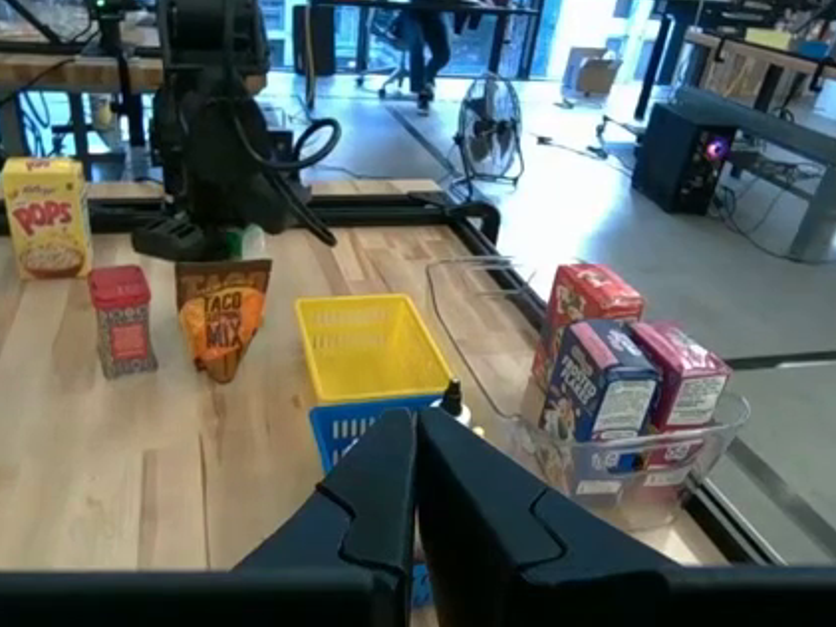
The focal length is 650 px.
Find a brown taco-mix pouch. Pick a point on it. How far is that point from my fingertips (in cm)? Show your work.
Where the fingertips would meet: at (428, 446), depth ≈ 10.9 cm
Brown taco-mix pouch: at (221, 288), depth ≈ 54.5 cm
Forward = object depth - fingertip depth = 54.5 - 10.9 = 43.6 cm
Right of the fingertips ≈ -13.2 cm
Down from the fingertips ≈ -5.8 cm
Total distance = sqrt(forward^2 + right^2 + down^2) = sqrt(43.6^2 + (-13.2)^2 + (-5.8)^2) = 45.9 cm
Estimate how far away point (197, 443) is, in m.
0.52
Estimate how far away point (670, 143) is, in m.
3.18
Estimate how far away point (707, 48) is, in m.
3.38
